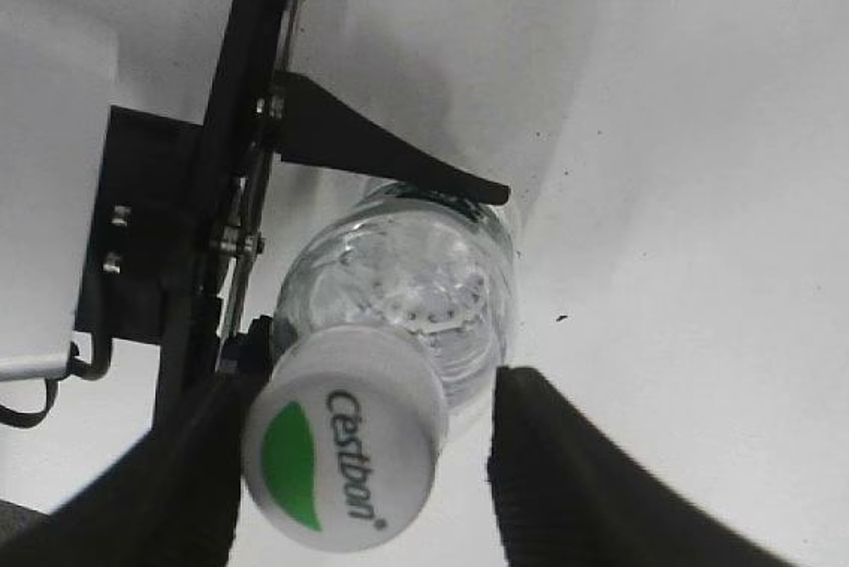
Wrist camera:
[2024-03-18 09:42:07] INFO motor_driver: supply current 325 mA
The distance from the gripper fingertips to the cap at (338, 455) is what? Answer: 1.8 centimetres.
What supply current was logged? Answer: 325 mA
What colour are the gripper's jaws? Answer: Black
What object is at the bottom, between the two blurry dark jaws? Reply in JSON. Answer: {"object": "bottle"}
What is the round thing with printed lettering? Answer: A bottle cap
